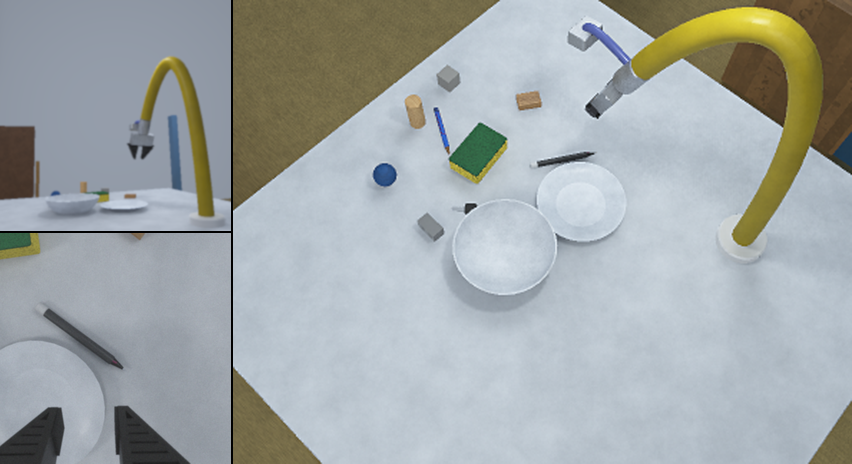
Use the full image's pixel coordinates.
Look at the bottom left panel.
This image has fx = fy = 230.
- From where this photo was taken, how far away is the marker at <78, 336>? [centimeters]
- 26.9cm
- How far off is the plate at <34, 389> from the marker at <78, 336>? [centimeters]
- 8.9cm
- What's the camera depth reading for the spot at <204, 240>? [centimeters]
- 26.6cm
- How distant is the spot at <64, 371> from the spot at <220, 356>? [centimeters]
- 18.5cm
- what is distance of the spot at <220, 356> to the camera
[centimeters]
- 28.0cm
- Between the spot at <148, 257> and the spot at <204, 241>, what's the distance? [centimeters]
- 6.4cm
- Estimate how far from the lens the plate at <34, 389> is. [centimeters]
- 28.5cm
- If I drew a straight line from the spot at <204, 240> to the spot at <206, 441>, how long would it be? [centimeters]
- 23.6cm
